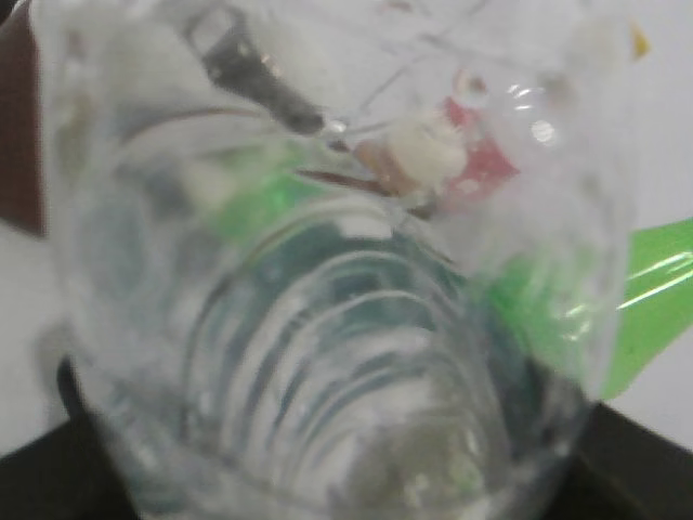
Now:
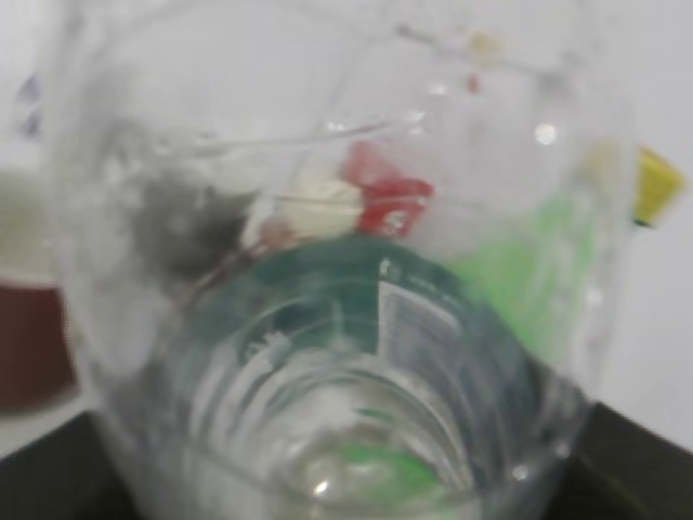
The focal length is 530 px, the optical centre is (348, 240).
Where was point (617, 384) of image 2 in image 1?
hidden
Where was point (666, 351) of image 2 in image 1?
[676, 424]
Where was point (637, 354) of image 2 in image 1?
[646, 416]
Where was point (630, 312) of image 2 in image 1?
[659, 376]
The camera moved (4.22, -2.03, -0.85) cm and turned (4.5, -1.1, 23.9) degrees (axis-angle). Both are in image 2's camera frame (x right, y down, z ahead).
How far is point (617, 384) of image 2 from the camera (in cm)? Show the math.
Same point in image 1: hidden, so can't triangulate
Estimated depth ≈ 31.3 cm
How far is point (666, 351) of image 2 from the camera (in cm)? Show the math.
Same point in image 1: (676, 424)
Lens distortion: small
Corrected for the turn = (676, 424) rotated by (-4.5, 1.1, -23.9) degrees = (754, 315)
Shift in x = 754 - 666 = 88 px
Pixels from centre = 754 - 348 = 406 px
Depth = (focal length · move right - pixels from centre · move ahead) / shift = (530 · 4.22 - 406 · (-0.85)) / 88 = (2236.6 - (-345.1)) / 88 = 2581.7 / 88 = 29.3 cm
